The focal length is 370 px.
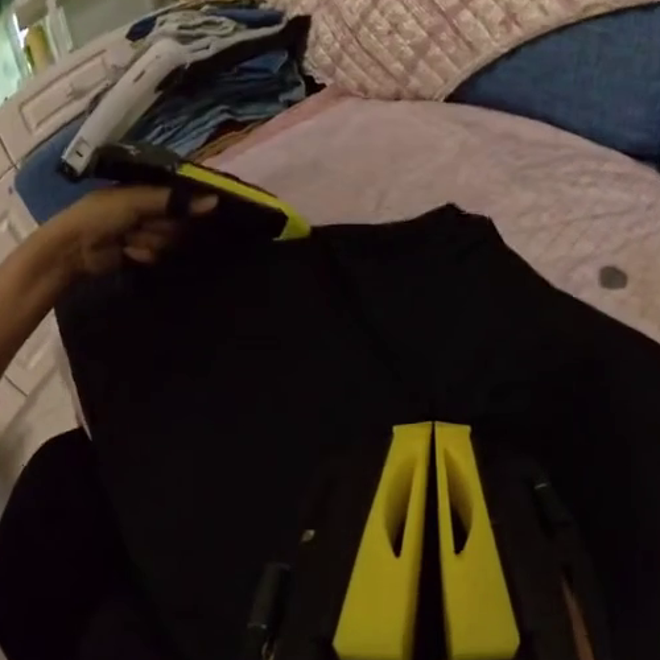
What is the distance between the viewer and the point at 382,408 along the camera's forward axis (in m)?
0.35

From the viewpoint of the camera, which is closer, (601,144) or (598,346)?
(598,346)

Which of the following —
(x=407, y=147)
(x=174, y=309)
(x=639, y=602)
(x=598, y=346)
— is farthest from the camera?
(x=407, y=147)

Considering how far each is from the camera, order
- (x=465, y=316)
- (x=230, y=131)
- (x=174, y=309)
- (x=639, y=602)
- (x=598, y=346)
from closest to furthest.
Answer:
(x=639, y=602), (x=598, y=346), (x=465, y=316), (x=174, y=309), (x=230, y=131)

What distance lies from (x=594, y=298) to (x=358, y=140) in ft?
2.16

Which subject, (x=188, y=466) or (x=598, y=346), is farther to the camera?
(x=188, y=466)

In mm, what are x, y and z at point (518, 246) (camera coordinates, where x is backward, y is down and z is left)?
(-485, -131, -253)

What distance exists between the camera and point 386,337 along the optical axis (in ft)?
1.32

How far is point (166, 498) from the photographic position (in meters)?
0.38

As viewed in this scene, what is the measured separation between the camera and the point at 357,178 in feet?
2.38

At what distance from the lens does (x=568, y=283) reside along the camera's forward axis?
0.42m

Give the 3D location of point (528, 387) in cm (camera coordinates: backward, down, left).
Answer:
(-30.7, 4.7, -18.1)

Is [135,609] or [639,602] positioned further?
[135,609]

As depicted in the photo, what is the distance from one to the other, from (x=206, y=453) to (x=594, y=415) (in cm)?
39.6

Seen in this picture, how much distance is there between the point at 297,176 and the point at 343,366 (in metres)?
0.56

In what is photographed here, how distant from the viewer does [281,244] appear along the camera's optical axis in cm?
56.9

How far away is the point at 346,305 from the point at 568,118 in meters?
0.67

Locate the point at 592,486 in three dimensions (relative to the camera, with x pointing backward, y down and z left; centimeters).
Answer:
(-22.9, 11.9, -20.9)

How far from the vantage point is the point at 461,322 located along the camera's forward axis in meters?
0.38

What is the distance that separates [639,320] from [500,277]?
0.19m

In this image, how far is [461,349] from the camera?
0.36 metres

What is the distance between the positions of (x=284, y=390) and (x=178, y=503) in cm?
16.9

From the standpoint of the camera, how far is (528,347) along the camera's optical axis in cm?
33.0
